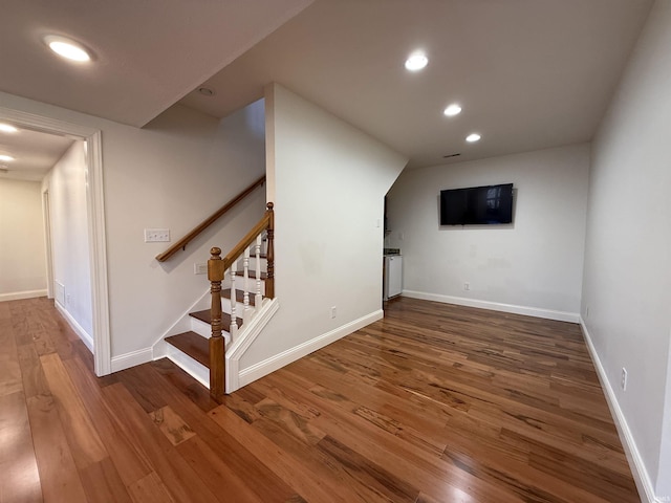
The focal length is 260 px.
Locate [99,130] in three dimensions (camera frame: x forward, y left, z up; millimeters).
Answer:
(2070, 1874, 960)

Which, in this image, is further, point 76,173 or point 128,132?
point 76,173

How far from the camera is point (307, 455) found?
1391mm

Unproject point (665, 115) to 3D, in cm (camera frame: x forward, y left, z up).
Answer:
(119, -150, 62)

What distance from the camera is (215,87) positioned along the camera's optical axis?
2160 mm

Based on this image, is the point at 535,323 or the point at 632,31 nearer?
the point at 632,31

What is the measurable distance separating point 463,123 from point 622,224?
1.72 metres

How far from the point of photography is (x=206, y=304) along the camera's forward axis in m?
2.80

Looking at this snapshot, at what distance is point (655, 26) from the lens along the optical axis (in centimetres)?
134

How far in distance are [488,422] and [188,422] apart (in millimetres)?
1868

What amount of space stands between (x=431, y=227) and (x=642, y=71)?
3221mm

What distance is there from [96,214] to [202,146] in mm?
1124

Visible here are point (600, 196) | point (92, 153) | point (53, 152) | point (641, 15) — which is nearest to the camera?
point (641, 15)

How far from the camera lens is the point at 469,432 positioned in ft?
5.11

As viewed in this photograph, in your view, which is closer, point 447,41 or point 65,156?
point 447,41

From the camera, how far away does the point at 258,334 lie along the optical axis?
2111 millimetres

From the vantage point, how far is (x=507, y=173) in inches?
156

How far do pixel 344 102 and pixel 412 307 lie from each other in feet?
10.5

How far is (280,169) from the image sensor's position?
2.18 metres

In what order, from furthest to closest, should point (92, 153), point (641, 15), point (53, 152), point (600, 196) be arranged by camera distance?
point (53, 152) > point (600, 196) > point (92, 153) > point (641, 15)

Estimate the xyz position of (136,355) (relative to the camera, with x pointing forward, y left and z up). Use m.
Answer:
(2.32, 1.76, -0.93)

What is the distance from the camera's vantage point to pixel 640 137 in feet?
4.92

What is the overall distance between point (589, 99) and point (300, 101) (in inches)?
102
